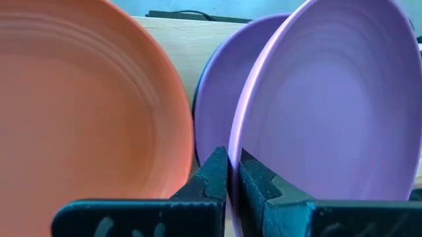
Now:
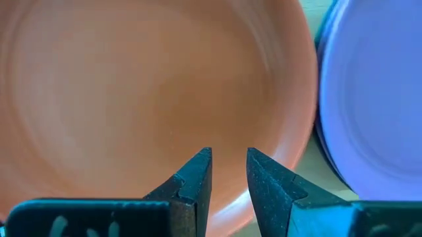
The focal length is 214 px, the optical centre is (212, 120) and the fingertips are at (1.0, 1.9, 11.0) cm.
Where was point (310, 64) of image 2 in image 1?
[184, 108]
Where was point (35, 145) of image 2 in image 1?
out of view
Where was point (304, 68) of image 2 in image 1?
[180, 112]
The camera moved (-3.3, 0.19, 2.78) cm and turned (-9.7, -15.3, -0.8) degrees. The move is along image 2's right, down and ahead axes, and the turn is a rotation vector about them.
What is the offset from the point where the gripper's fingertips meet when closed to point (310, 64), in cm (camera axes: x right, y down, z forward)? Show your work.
In image 1: (184, 108)
Lens distortion: small
Without the rotation = (184, 108) rotated by (9.7, 15.3, 0.8) degrees = (242, 71)
Shift in x = 242 − 310 = -68 px
Pixels from centre = 242 − 212 = 30 px
Depth = (focal length × move right − pixels from centre × move ahead) / shift = (214 × (-3.3) − 30 × 2.78) / (-68) = (-706.2 − 83.4) / (-68) = -789.6 / (-68) = 11.6 cm
Right of the camera = (x − centre x) × depth / focal length = (310 − 212) × 11.6 / 214 = 5.3 cm
Down from the camera = (y − centre y) × depth / focal length = (64 − 120) × 11.6 / 214 = -3.0 cm
From the fingertips = (right, down, depth) − fingertips = (5.3, -3.0, 11.6) − (1.0, 1.9, 11.0) = (4.3, -4.9, 0.6) cm
Would closing now pinch that exact spot? no
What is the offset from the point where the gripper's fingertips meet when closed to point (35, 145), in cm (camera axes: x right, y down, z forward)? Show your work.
In image 1: out of view, so can't triangulate
Estimated depth ≈ 14.6 cm
Right of the camera = (x − centre x) × depth / focal length = (35 − 212) × 14.6 / 214 = -12.1 cm
Down from the camera = (y − centre y) × depth / focal length = (145 − 120) × 14.6 / 214 = 1.7 cm
From the fingertips = (right, down, depth) − fingertips = (-12.1, 1.7, 14.6) − (1.0, 1.9, 11.0) = (-13.1, -0.2, 3.6) cm
Would closing now pinch that exact spot? no
